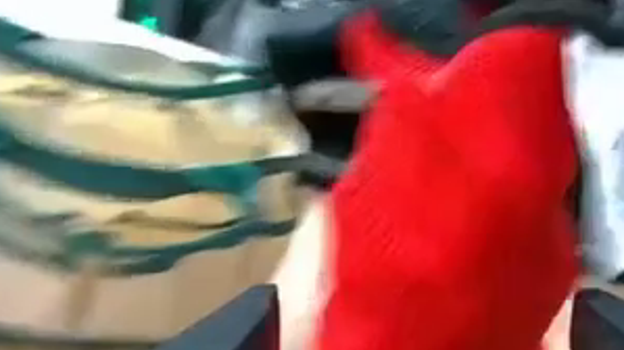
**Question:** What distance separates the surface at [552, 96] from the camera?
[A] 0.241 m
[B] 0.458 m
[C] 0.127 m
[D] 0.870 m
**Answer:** C

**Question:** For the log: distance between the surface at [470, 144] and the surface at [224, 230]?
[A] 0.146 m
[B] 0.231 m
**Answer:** B

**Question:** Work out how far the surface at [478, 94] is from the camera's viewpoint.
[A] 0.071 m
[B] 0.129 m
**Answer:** B

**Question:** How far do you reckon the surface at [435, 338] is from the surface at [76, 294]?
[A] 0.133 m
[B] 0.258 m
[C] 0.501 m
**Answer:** B

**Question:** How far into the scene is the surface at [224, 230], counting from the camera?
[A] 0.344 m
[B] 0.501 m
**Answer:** A

